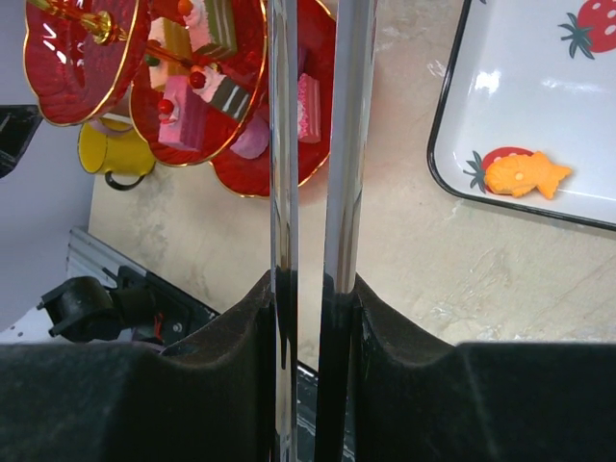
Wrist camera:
<question>Does the spot at (301, 274) fall at a range of less than 690 mm from the camera? (Y/N)</question>
<answer>Y.</answer>
<question>The spot at (85, 38) is how far from the spot at (273, 290)?</question>
<answer>Approximately 306 mm.</answer>
<question>How far away from the viewer does the spot at (388, 336) sit?</question>
<answer>Approximately 81 mm.</answer>
<question>Between the spot at (85, 38) and the spot at (211, 203), which is at greater depth?</question>
<answer>The spot at (211, 203).</answer>
